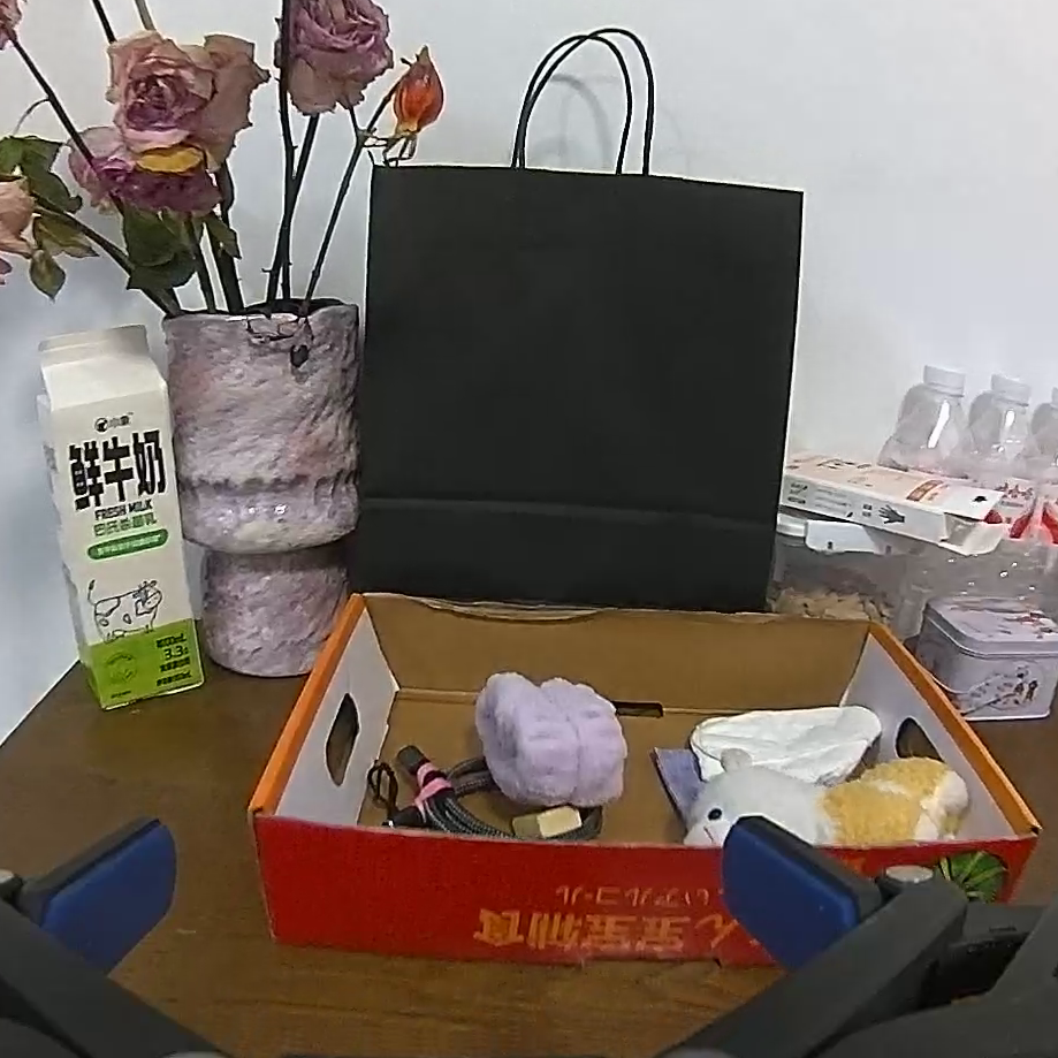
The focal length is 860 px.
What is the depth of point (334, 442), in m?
0.521
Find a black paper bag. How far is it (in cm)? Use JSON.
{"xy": [578, 345], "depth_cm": 47.6}
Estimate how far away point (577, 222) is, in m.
0.451
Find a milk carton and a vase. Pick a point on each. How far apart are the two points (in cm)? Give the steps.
Milk carton: at (105, 413), depth ≈ 46.3 cm
Vase: at (265, 428), depth ≈ 49.4 cm
Gap in the image plane ≈ 9.1 cm
Depth gap = 49.4 − 46.3 = 3.1 cm
Total distance = √(gap in the image plane² + depth gap²) = √(9.1² + 3.1²) = 9.6 cm
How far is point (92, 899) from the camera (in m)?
0.109
